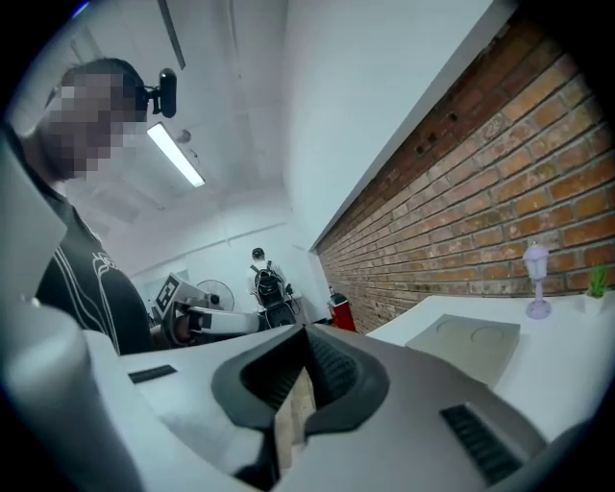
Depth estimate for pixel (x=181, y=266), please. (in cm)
That's 224.1 centimeters.

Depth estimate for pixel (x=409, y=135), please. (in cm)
That's 44.9 centimeters.

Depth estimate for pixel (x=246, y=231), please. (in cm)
That's 254.0 centimeters.

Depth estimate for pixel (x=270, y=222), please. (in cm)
That's 263.6 centimeters.

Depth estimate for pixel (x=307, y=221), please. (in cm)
That's 195.5 centimeters.

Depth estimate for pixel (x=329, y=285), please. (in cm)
That's 244.5 centimeters.

